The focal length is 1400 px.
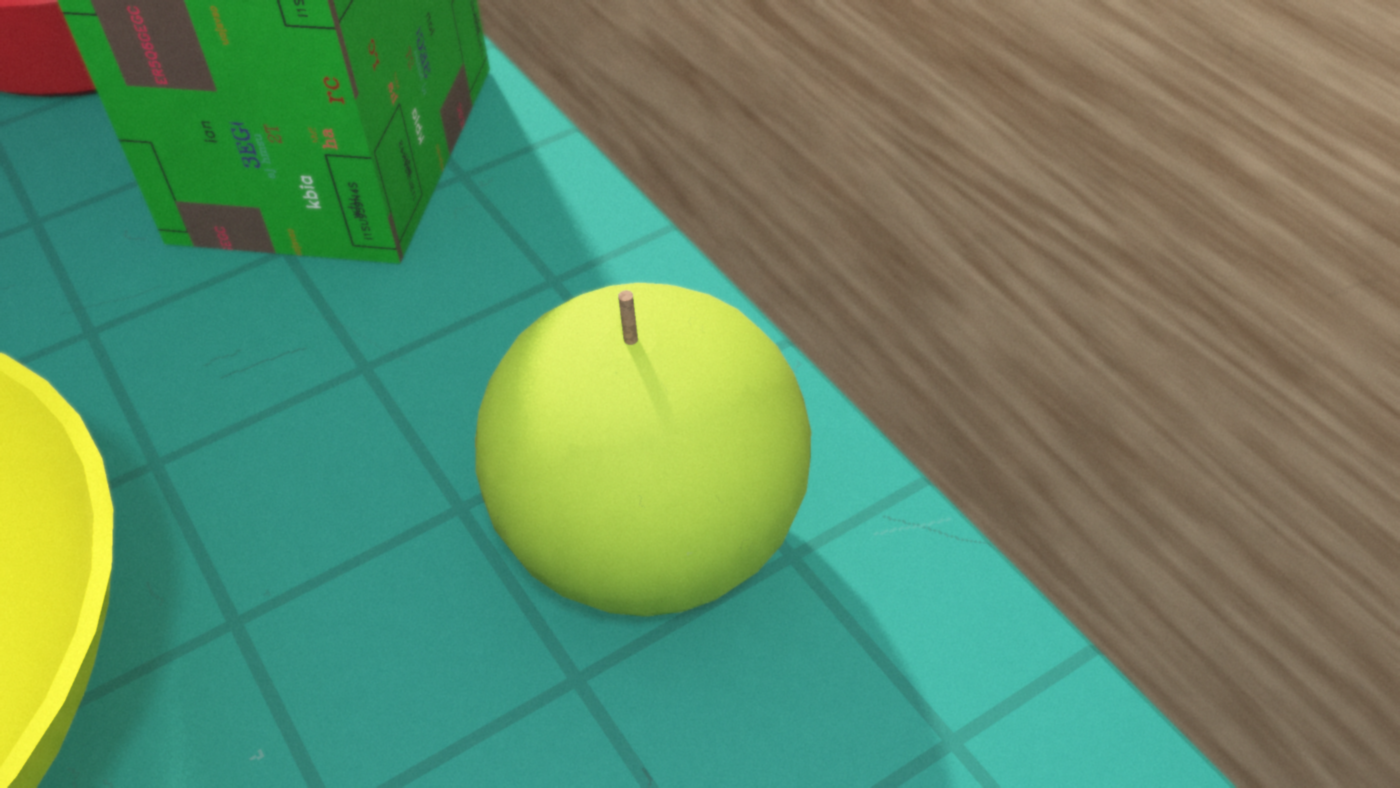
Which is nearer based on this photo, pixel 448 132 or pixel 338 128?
pixel 338 128

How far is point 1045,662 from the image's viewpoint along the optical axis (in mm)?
252

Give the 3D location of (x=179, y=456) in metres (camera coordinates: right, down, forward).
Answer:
(-0.110, 0.013, 0.295)

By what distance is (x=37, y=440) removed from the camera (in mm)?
254

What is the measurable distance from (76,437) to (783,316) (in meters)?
0.680

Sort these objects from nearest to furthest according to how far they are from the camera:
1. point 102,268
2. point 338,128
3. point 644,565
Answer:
1. point 644,565
2. point 338,128
3. point 102,268

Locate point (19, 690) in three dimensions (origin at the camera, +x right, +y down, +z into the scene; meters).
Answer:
(-0.121, 0.053, 0.250)

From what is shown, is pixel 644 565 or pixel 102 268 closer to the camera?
pixel 644 565

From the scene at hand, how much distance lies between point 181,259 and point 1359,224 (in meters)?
0.372

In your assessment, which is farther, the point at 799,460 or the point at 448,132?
the point at 448,132

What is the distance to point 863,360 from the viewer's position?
83.0 centimetres

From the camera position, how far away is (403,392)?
11.99 inches

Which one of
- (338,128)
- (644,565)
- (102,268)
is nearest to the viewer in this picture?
(644,565)

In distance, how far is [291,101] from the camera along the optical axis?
0.986 feet

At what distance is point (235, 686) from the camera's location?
0.257m

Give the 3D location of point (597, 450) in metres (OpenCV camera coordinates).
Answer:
(-0.016, 0.009, 0.225)

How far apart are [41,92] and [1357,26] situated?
1.278 feet

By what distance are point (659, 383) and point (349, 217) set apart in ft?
0.416

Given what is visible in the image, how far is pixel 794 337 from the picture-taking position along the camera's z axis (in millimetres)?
899

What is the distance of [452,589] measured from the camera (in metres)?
0.269

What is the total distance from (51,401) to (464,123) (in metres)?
0.150

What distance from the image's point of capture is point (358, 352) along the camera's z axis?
314mm

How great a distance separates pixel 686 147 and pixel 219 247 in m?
0.599
